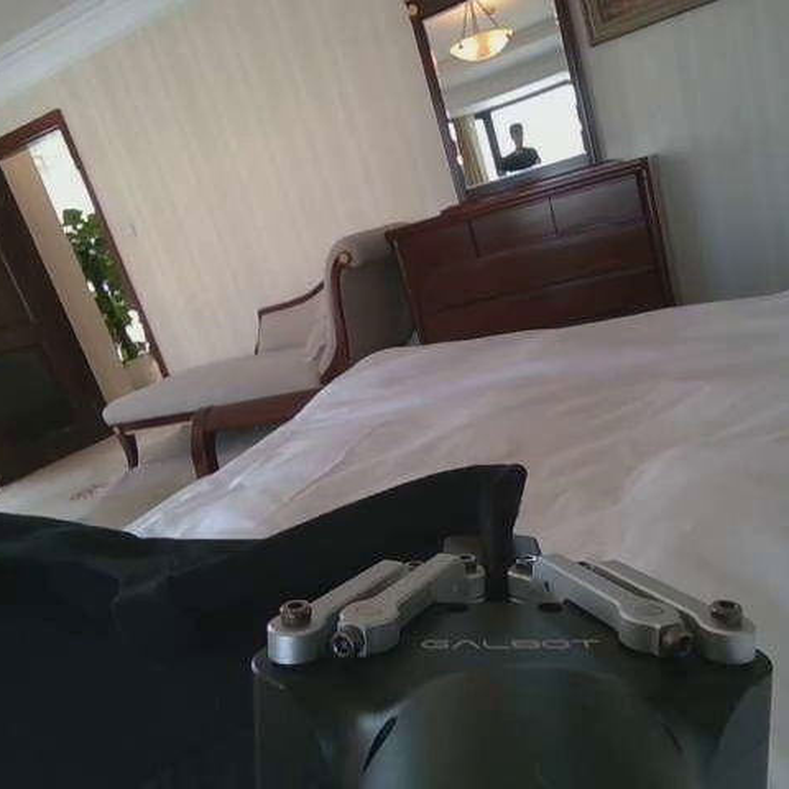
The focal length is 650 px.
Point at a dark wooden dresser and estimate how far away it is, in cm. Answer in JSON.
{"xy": [564, 250], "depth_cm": 263.7}
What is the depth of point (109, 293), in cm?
481.0
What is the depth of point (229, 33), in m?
3.304
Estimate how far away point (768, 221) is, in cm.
276.8
